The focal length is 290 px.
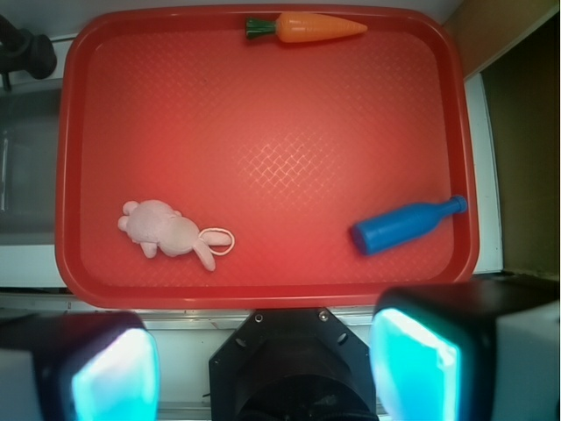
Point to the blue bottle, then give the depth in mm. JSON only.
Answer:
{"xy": [406, 225], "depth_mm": 261}

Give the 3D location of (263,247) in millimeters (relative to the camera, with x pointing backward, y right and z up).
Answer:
(-276, -3, -31)

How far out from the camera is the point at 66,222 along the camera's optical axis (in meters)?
0.263

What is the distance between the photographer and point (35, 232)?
28.5 centimetres

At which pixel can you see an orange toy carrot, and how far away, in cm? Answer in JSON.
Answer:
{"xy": [308, 27], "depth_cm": 27.4}

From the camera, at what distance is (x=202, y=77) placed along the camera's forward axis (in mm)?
288

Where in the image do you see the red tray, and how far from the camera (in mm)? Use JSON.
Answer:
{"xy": [262, 132], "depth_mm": 285}

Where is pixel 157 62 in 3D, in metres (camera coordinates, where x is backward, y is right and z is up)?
(-0.288, -0.112, 0.156)

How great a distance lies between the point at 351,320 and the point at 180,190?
0.206 meters

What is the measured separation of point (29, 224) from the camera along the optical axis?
285mm

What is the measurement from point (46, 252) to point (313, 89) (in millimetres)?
319

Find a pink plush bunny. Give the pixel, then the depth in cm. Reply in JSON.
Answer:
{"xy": [170, 232], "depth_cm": 25.7}

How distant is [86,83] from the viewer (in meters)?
0.286

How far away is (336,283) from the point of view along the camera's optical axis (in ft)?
0.900

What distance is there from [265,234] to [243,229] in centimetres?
2.1

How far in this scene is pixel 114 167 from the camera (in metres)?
0.280

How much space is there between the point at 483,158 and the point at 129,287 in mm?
383

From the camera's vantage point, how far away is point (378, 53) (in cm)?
29.3
